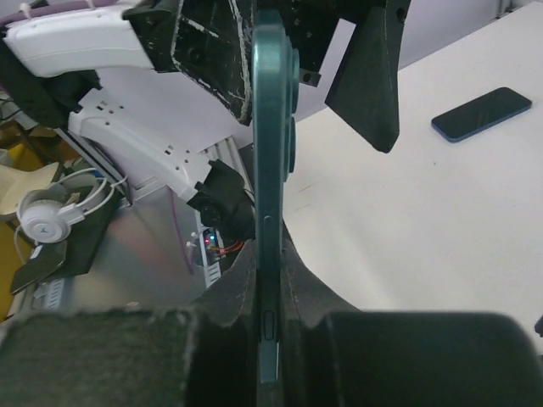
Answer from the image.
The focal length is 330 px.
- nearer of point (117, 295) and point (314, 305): Point (314, 305).
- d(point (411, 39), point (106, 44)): 72.9 centimetres.
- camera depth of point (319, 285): 9.3 centimetres.
